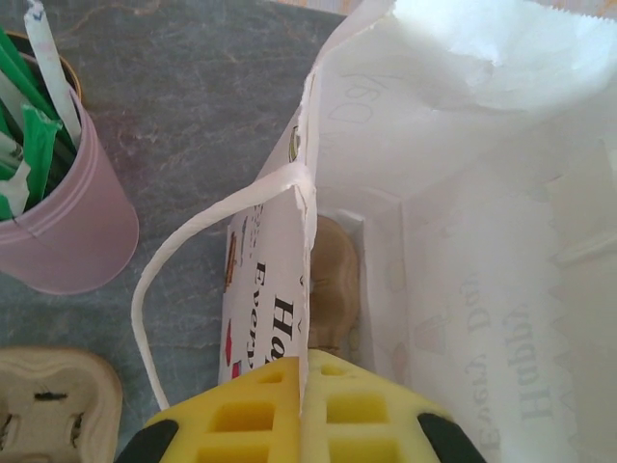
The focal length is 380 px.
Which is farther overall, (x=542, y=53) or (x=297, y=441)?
(x=542, y=53)

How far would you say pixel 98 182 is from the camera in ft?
0.738

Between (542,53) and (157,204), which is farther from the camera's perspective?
(157,204)

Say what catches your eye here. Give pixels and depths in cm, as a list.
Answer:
- paper bag [463,242]: 19.7 cm

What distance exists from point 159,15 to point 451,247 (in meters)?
0.419

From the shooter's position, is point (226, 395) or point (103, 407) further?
point (103, 407)

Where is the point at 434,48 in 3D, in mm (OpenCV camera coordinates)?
(41, -57, 118)

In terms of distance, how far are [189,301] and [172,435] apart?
28.7 centimetres

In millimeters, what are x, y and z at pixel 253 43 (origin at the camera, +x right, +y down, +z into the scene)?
(-60, -223, 446)

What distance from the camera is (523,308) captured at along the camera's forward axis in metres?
0.168

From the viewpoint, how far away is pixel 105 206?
245 millimetres

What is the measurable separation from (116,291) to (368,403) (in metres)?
0.304

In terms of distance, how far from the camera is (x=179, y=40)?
0.424m

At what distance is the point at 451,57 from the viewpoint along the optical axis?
12.2 centimetres

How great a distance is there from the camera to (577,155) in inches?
5.89

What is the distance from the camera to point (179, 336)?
321 mm

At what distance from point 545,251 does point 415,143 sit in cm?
7.4

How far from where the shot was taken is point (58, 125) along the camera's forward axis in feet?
0.463
